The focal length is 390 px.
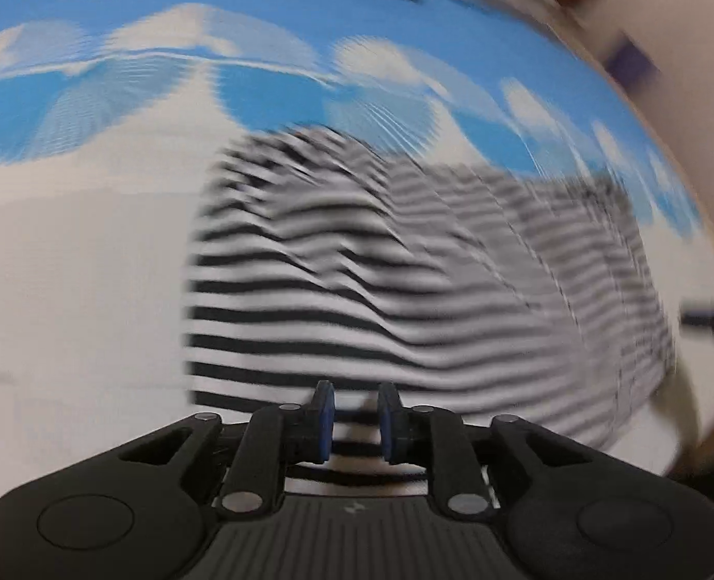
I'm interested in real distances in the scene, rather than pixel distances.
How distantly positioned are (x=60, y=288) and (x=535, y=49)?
1.18 metres

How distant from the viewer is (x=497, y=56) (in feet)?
2.23

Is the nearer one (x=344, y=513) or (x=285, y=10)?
(x=344, y=513)

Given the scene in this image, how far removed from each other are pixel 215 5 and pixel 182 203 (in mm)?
400

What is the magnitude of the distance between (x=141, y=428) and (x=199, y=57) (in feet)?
1.28

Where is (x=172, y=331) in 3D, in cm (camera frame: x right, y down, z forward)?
(-11.8, 2.6, 22.5)

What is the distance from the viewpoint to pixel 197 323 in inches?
9.10

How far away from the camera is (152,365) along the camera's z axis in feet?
0.69

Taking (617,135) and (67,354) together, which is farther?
(617,135)

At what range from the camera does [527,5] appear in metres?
1.12

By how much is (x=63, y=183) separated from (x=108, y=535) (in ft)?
1.00

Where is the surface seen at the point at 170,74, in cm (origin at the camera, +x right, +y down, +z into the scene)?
(-20.0, -23.3, 33.0)

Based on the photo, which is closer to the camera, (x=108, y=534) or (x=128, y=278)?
(x=108, y=534)

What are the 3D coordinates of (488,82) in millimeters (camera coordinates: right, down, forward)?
(232, -369, 581)

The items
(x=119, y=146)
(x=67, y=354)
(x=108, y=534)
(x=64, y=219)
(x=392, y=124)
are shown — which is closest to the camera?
(x=108, y=534)

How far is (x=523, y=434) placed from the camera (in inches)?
3.33

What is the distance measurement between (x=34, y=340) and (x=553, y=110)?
2.828 ft

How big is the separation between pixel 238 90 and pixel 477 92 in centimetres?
38.9

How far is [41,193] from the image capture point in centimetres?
22.6

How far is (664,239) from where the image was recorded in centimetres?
60.7

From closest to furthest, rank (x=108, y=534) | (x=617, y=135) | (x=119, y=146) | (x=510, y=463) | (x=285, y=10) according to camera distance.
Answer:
(x=108, y=534), (x=510, y=463), (x=119, y=146), (x=285, y=10), (x=617, y=135)

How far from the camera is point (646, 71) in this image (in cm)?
107.2

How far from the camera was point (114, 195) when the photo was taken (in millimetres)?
251
